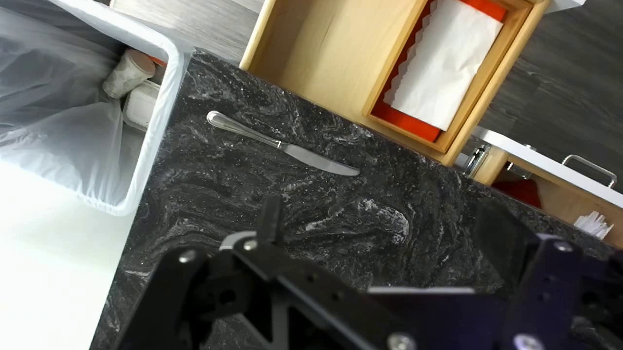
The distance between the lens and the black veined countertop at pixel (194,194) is 54.1 cm.
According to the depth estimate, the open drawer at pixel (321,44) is 62.0 cm from the camera.
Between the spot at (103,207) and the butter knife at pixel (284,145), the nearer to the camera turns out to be the butter knife at pixel (284,145).
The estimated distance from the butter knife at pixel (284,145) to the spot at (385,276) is 26.8 cm.
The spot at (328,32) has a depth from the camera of 61.5 cm.
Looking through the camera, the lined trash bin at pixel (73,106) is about 90.6 cm away.
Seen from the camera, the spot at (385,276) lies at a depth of 57.6 cm.
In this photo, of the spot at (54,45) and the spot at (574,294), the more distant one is the spot at (54,45).
